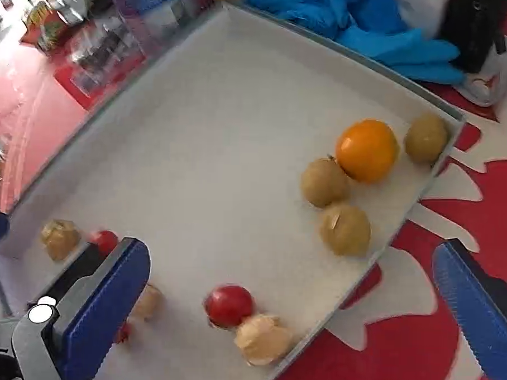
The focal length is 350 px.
Operator: Taking the top-left corner as the origin, which would have the minimum y pixel coordinate, the orange @ (366, 146) or the brown round fruit @ (344, 229)?
Robot: The orange.
Operator: Would a line sliding down from the top of the photo reach the orange @ (366, 146) before the brown round fruit @ (344, 229)?
Robot: Yes.
